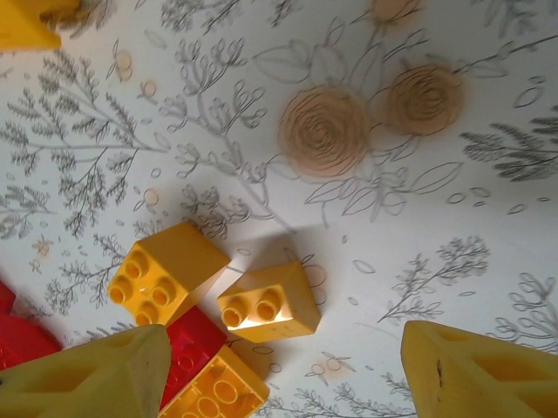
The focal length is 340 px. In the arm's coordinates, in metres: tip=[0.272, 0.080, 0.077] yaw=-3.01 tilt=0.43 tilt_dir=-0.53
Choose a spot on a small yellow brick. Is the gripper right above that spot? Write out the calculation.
Small yellow brick: pixel (268, 303)
Going straight down, the gripper lands at: (333, 262)
Offset right in the picture ≈ -0.018 m
Offset up in the picture ≈ -0.008 m
Picture right, in the arm's axes = (cos(yaw), sin(yaw)) = (cos(-3.01), sin(-3.01)) = (-0.991, -0.131)
Picture up, in the arm's axes = (-sin(yaw), cos(yaw)) = (0.131, -0.991)
Move = offset right × picture right + offset up × picture up = -0.018 × (-0.991, -0.131) + (-0.008) × (0.131, -0.991) = (0.017, 0.010) m
New position = tip + move = (0.272, 0.080) + (0.017, 0.010) = (0.289, 0.090) m
Length of the move = √(0.017² + 0.010²) = 0.01972 m
Lined up (within 0.02 m)? 0.01972 < 0.02, so yes
